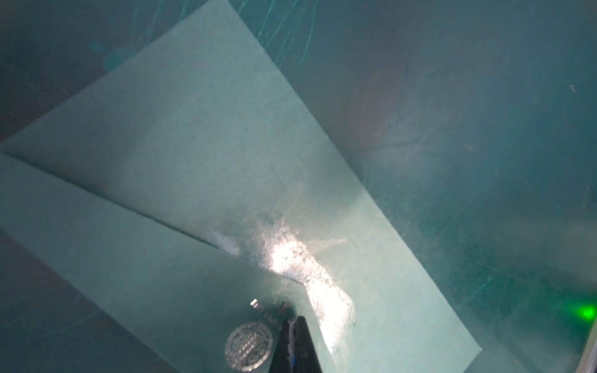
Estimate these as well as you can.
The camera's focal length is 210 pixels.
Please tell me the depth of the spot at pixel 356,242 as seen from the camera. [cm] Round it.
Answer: I'd say 11 centimetres.
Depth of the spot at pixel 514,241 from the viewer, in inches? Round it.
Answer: I'd say 5 inches.
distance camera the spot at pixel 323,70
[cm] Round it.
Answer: Estimated at 10 centimetres.
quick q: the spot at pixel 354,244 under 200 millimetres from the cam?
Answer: Yes
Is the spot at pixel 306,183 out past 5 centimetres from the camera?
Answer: Yes
